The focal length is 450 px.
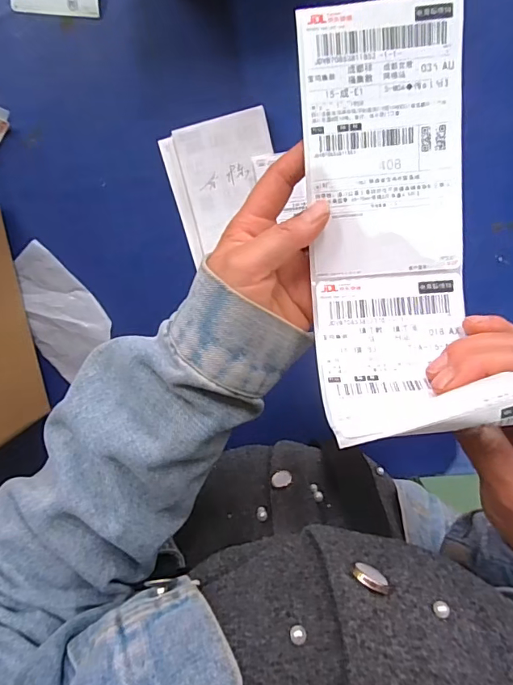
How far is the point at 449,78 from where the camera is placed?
8.46 inches

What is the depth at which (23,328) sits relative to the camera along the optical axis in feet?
1.304

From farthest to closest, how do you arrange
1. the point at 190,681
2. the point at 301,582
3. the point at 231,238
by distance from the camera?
the point at 231,238 → the point at 301,582 → the point at 190,681

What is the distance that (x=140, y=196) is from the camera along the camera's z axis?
1.277 ft

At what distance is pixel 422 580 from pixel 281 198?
19.4cm

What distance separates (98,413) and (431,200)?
0.686ft

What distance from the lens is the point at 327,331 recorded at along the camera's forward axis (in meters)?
0.240

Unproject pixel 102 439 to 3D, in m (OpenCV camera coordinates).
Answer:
(-0.080, 0.050, 0.235)

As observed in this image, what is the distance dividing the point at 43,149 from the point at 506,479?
16.32 inches

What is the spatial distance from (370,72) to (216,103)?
7.59 inches

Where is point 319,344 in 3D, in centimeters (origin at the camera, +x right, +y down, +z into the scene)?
(3.3, 0.0, 23.9)

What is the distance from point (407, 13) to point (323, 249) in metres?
0.117

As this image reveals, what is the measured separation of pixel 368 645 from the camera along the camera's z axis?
0.164 metres

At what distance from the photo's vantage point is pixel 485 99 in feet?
1.237

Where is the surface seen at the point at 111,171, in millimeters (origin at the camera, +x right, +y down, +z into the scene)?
(-127, -151, 384)

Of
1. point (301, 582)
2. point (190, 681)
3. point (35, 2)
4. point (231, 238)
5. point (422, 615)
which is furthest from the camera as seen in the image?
point (35, 2)

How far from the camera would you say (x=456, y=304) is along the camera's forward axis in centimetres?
23.8

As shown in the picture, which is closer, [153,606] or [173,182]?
[153,606]

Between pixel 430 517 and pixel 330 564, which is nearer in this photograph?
pixel 330 564

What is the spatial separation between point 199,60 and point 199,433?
1.021 feet

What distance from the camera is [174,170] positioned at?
14.96 inches

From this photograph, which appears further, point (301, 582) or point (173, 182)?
point (173, 182)

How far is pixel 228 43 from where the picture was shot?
0.358 metres
